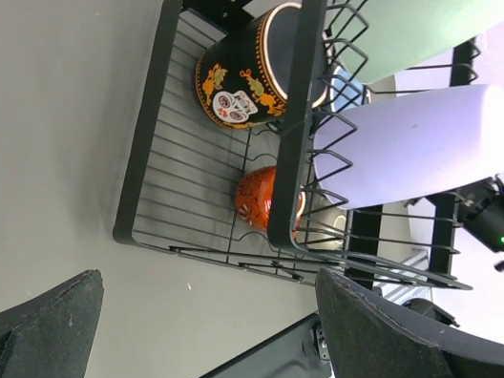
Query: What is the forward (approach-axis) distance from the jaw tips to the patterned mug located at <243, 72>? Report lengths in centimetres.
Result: About 26.8 cm.
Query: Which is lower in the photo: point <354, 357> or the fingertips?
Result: Point <354, 357> is lower in the photo.
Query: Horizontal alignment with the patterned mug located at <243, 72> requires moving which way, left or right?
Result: Right, as far as I can tell.
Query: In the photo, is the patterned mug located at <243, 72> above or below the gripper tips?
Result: The patterned mug located at <243, 72> appears above the gripper tips in the photo.
